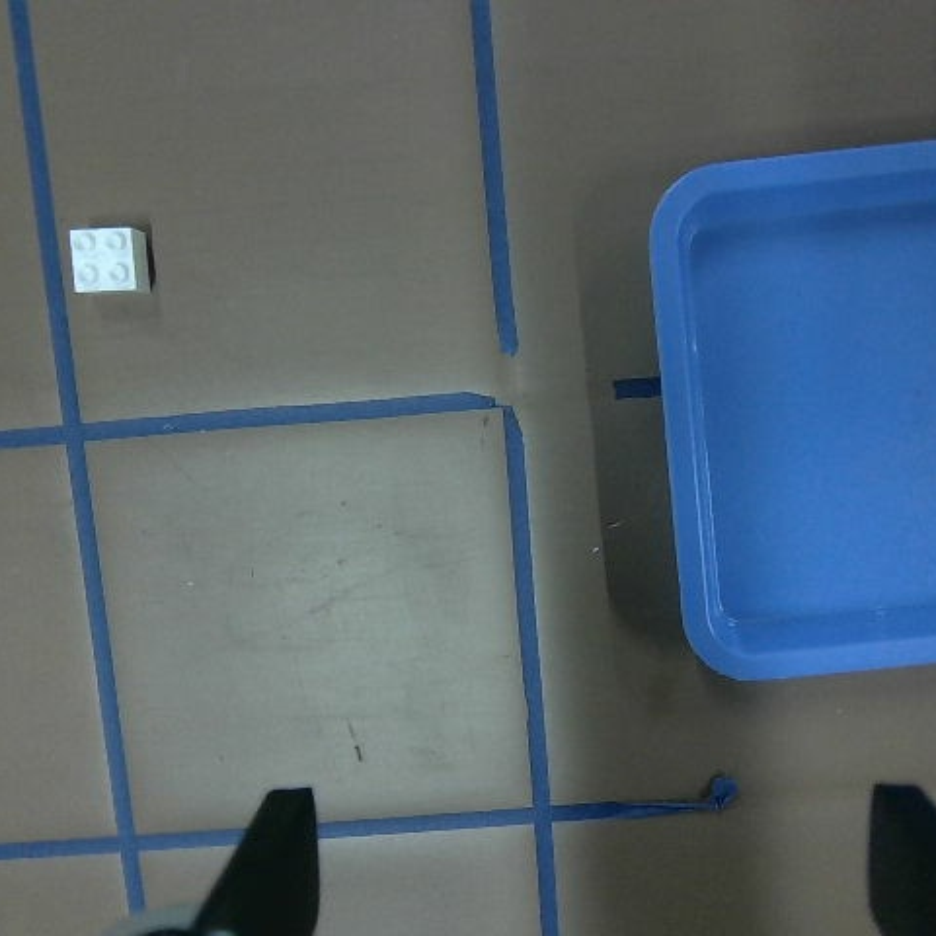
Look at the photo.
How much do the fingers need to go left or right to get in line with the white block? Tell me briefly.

23.6 cm to the left, roughly.

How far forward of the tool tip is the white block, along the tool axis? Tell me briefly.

Still 33.0 cm.

